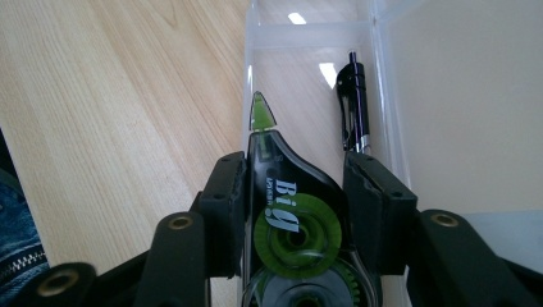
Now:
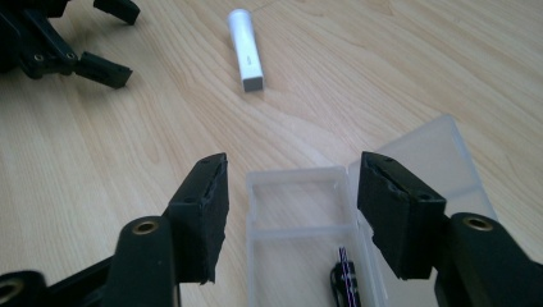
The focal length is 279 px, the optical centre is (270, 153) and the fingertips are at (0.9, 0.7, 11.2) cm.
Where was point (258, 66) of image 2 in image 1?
out of view
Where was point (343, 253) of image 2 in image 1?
[354, 58]
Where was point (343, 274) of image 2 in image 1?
[352, 75]
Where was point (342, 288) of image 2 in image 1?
[348, 88]
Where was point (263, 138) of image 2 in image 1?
out of view
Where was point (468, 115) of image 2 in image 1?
out of view
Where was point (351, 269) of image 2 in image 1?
[360, 70]
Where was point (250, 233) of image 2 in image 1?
[249, 39]
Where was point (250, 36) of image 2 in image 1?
out of view
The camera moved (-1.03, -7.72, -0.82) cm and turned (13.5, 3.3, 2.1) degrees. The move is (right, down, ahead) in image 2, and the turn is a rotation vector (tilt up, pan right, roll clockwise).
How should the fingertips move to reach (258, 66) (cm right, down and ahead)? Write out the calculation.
Same point in image 1: out of view, so can't triangulate
Depth by eye ≈ 24.6 cm
Right of the camera = (x − centre x) × depth ÷ focal length = (258 − 270) × 24.6 ÷ 279 = -1.1 cm
Down from the camera = (y − centre y) × depth ÷ focal length = (66 − 153) × 24.6 ÷ 279 = -7.7 cm
From the fingertips = (right, down, depth) − fingertips = (-1.1, -7.7, 24.6) − (0.9, 0.7, 11.2) = (-2.0, -8.4, 13.4) cm
Would the fingertips close on that exact spot? no
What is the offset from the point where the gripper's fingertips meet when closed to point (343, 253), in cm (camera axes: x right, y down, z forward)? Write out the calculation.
Same point in image 1: (354, 58)
Lens distortion: small
With the camera's turn undone = (354, 58) rotated by (-13.5, -3.3, -2.1) degrees = (331, 125)
Disparity in y = 125 − 253 = -128 px
Pixels from centre = 125 − 153 = -28 px
Depth = (focal length × move down − pixels from centre × move ahead) ÷ disparity = (279 × (-7.72) − (-28) × (-0.82)) ÷ (-128) = (-2153.88 − 22.96) ÷ (-128) = -2176.84 ÷ (-128) = 17.0 cm
Right of the camera = (x − centre x) × depth ÷ focal length = (343 − 270) × 17.0 ÷ 279 = 4.4 cm
Down from the camera = (y − centre y) × depth ÷ focal length = (253 − 153) × 17.0 ÷ 279 = 6.1 cm
From the fingertips = (right, down, depth) − fingertips = (4.4, 6.1, 17.0) − (0.9, 0.7, 11.2) = (3.5, 5.4, 5.8) cm
Would the fingertips close on that exact spot? no
